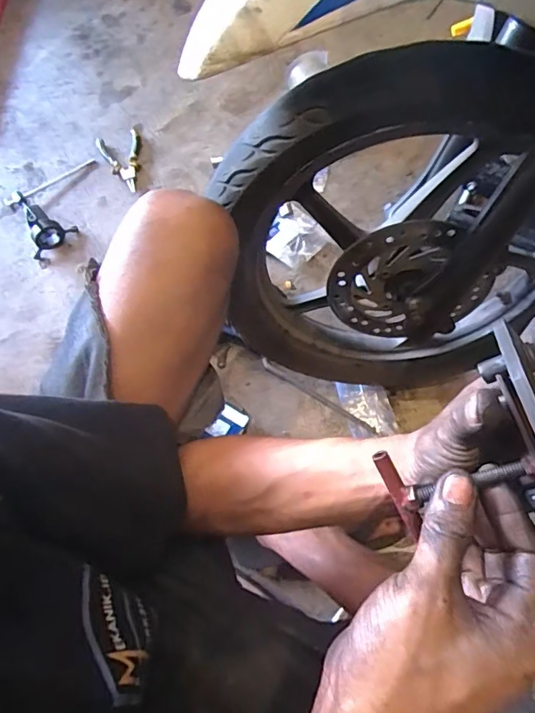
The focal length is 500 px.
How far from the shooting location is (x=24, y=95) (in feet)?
3.756

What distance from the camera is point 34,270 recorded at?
0.975 m

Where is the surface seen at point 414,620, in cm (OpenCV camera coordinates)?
(6.3, 11.1, 22.2)

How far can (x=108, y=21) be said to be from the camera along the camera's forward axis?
1191 millimetres

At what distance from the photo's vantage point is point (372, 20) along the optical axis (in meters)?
0.346

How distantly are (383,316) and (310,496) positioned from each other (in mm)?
308

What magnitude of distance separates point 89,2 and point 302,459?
1434 millimetres

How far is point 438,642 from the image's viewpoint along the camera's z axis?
0.219 metres

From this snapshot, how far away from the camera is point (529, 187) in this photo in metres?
0.423

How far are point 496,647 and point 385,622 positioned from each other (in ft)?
0.151

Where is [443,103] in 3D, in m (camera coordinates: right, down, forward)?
(0.155, -0.223, 0.414)

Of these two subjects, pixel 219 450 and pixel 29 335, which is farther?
pixel 29 335

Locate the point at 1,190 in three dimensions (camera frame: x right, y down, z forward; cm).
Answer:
(-56.8, -35.9, 106.0)

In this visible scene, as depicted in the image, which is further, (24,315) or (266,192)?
(24,315)

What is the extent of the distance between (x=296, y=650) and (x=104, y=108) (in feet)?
3.697

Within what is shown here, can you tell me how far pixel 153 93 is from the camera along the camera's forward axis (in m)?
1.101

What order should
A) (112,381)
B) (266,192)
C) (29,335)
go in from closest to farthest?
(112,381) → (266,192) → (29,335)

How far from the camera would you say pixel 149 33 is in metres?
1.157

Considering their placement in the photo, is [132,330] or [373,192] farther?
[373,192]

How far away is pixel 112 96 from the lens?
3.620 ft

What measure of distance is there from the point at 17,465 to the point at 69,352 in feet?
0.503

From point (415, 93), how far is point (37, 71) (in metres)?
1.129

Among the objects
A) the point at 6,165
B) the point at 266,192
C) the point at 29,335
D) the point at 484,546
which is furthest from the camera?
the point at 6,165
